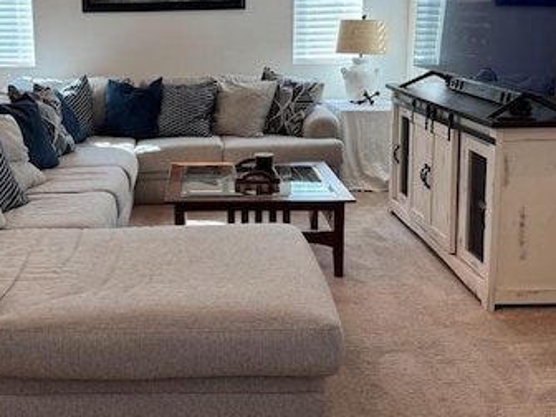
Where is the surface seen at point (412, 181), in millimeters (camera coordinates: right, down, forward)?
(763, -166, 4057)

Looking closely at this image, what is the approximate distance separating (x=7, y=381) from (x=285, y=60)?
155 inches

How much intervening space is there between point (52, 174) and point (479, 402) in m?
2.37

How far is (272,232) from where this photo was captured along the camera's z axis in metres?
2.61

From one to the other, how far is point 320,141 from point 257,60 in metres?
1.14

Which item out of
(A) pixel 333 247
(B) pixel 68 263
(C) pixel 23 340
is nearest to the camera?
(C) pixel 23 340

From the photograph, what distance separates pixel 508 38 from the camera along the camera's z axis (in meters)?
3.18

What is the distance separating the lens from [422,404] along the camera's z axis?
2393mm

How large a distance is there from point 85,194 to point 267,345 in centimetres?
166

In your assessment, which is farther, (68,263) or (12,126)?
(12,126)

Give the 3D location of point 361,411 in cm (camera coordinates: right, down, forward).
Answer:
(26, 65, 233)

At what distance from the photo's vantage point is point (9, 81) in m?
5.15

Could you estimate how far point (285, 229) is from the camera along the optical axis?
8.77 ft

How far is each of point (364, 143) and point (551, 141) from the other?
208cm

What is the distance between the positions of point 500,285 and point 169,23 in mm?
3277

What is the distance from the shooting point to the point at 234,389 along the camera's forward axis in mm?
2014

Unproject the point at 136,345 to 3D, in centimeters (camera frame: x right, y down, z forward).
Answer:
(-39, 38, 189)

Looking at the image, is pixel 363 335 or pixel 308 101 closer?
pixel 363 335

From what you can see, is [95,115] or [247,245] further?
[95,115]

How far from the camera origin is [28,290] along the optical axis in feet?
6.82

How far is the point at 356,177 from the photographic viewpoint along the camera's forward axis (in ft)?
16.5

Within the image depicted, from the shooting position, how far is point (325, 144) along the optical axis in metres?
4.62

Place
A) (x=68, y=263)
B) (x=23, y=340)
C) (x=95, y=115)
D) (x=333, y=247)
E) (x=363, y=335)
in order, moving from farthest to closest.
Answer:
(x=95, y=115) → (x=333, y=247) → (x=363, y=335) → (x=68, y=263) → (x=23, y=340)
